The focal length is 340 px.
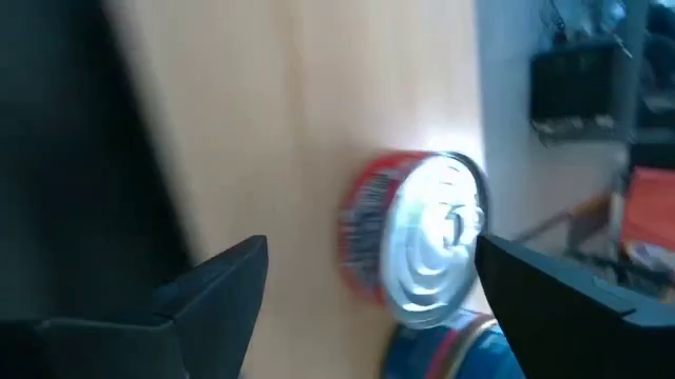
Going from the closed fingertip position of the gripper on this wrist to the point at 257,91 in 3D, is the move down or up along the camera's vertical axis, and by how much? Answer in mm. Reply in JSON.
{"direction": "up", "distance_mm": 58}

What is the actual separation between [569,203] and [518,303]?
3599 mm

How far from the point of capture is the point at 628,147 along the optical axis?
11.348 feet

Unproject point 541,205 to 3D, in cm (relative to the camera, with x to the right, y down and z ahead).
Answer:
(158.2, 12.3, 270.9)

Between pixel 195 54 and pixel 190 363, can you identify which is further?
pixel 195 54

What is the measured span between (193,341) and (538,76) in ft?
8.986

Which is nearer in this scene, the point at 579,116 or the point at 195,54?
the point at 195,54

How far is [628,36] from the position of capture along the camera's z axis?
6.798ft

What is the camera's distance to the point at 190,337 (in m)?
0.061

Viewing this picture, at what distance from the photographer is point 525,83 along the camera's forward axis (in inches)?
90.98

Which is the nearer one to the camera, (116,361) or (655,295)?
(116,361)

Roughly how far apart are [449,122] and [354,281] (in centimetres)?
11.6

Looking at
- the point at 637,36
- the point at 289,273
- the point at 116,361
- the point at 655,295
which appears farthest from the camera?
the point at 655,295

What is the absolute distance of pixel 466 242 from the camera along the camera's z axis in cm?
18.4

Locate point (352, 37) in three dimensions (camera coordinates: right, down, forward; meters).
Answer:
(0.005, -0.072, 0.160)

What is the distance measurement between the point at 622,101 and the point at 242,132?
2719 millimetres

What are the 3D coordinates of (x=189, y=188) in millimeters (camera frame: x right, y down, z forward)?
(-55, 0, 123)

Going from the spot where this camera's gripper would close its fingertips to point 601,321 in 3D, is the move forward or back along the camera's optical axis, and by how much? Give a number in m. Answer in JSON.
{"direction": "back", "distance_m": 0.048}

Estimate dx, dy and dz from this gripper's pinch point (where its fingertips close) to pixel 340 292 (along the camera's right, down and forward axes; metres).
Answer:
(-0.012, 0.033, 0.063)

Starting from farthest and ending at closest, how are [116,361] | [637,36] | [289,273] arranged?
[637,36] → [289,273] → [116,361]

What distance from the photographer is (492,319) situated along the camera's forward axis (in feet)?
0.642

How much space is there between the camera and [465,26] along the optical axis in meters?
0.213

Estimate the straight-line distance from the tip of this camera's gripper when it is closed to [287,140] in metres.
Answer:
0.063

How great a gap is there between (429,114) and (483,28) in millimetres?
2076

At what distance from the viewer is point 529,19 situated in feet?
7.409

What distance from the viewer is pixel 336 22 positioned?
0.154 meters

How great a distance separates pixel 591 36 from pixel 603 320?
289.7cm
